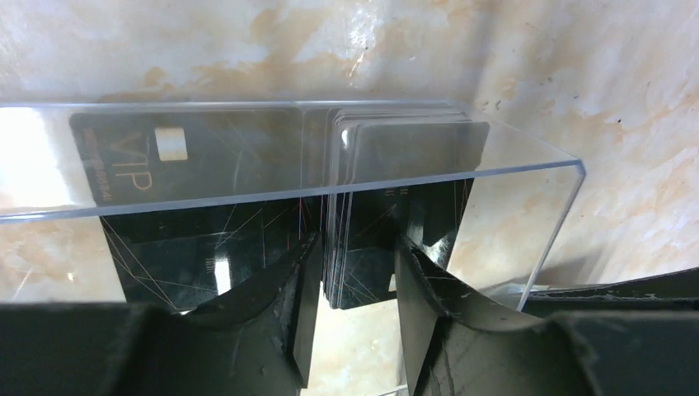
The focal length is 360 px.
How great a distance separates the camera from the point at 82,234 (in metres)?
0.13

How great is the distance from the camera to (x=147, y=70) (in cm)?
10.8

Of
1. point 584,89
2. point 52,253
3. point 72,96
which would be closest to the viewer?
point 72,96

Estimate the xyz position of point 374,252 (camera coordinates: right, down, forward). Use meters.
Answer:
(0.008, 0.022, 0.146)

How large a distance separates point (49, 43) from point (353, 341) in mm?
194

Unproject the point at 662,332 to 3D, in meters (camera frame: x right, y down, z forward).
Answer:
(0.027, 0.012, 0.031)

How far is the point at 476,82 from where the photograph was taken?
14.9 cm

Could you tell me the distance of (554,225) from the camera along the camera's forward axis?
219 mm

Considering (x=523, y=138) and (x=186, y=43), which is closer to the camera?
(x=186, y=43)

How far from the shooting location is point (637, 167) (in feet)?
0.72

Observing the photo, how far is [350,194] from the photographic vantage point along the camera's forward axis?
0.13m

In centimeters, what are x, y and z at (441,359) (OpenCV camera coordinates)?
(1.6, 3.0, 6.5)

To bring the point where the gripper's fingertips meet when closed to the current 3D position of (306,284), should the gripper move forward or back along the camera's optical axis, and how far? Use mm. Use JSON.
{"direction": "back", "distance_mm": 43}

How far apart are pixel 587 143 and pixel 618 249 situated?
0.12 m

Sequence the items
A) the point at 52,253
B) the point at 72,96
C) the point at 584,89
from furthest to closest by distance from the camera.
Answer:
the point at 584,89 → the point at 52,253 → the point at 72,96

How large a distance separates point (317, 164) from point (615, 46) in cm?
14.9

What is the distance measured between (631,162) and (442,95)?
152mm

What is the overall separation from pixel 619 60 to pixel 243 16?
17.3 cm

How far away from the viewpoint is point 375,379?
0.807 feet

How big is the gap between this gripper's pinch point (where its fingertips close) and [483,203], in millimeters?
81

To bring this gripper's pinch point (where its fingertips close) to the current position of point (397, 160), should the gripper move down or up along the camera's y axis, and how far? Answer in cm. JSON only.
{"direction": "up", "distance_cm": 3.3}

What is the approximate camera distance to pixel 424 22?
0.423 feet

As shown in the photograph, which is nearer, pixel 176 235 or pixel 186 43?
pixel 186 43

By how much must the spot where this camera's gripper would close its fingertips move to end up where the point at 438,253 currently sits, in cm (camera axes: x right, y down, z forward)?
(3.8, 0.6, 1.4)

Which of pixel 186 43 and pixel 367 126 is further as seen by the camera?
pixel 367 126

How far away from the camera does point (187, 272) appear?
0.14m

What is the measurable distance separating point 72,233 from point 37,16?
7.0cm
